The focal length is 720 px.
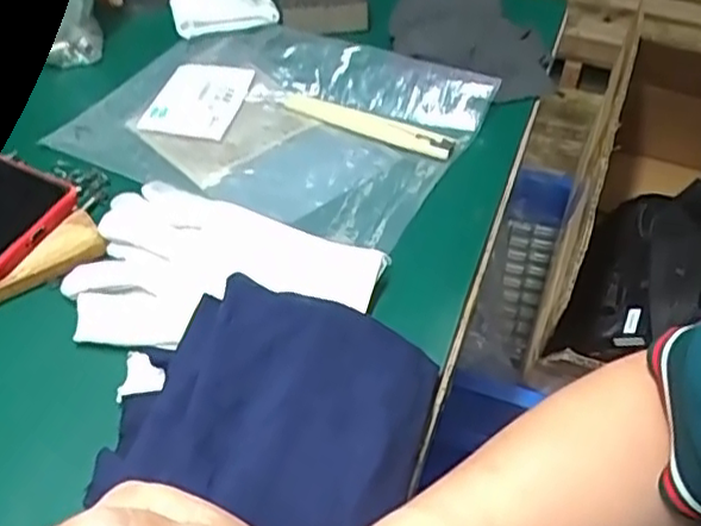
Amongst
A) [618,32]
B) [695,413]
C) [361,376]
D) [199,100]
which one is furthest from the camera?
[618,32]

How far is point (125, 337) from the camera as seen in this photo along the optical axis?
370mm

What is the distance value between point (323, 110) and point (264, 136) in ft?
0.160

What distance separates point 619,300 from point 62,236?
47.6cm

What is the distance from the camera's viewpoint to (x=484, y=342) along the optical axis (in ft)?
2.109

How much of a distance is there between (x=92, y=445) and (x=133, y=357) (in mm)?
48

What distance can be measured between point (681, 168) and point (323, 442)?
2.165 feet

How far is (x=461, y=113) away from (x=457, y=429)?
0.303 m

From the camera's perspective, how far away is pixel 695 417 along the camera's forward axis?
0.282 m

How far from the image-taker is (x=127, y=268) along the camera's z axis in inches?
15.61

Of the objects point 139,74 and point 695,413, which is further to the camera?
point 139,74

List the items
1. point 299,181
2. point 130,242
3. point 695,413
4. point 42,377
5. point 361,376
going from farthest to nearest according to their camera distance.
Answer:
point 299,181 > point 130,242 > point 42,377 > point 361,376 > point 695,413

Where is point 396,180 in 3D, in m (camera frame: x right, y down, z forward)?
(0.030, -0.054, 0.465)

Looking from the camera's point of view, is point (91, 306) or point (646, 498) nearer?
point (646, 498)

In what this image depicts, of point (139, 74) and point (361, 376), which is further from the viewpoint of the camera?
point (139, 74)

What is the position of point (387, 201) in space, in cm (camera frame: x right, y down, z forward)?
(2.3, -3.9, 45.2)

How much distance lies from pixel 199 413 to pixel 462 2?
1.395 ft

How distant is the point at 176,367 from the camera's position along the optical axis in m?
0.343

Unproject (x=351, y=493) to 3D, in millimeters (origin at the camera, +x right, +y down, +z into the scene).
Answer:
(0, 95, 295)

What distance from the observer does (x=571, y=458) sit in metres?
0.301

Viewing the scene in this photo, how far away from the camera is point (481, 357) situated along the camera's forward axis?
0.628m

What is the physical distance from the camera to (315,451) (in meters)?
0.303

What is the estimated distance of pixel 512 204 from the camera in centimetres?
80.9
